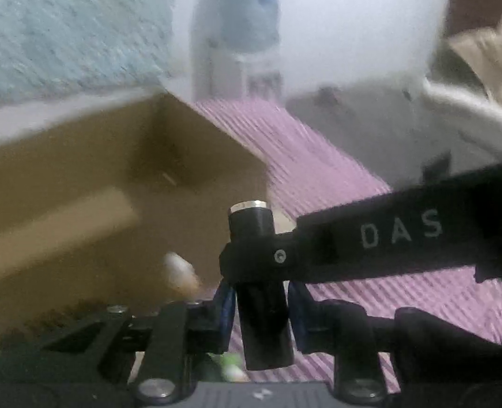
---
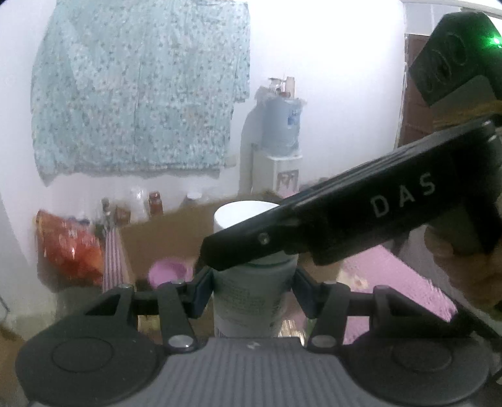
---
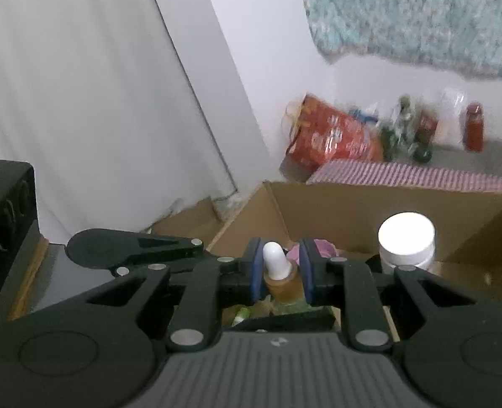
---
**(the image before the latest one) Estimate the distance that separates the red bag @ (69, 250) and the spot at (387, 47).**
313.1 cm

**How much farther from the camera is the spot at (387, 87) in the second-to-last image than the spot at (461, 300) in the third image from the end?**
187.3 cm

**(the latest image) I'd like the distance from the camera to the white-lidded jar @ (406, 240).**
25.2 cm

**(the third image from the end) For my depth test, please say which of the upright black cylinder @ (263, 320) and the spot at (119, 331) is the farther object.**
the upright black cylinder @ (263, 320)

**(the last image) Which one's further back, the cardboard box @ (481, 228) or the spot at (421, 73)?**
the spot at (421, 73)

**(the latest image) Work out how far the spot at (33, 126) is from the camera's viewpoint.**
84.4 cm

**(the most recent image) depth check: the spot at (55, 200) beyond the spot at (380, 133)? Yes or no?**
no

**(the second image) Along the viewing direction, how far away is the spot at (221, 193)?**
166.9 cm

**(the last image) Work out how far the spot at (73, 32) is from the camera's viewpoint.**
83.4 cm

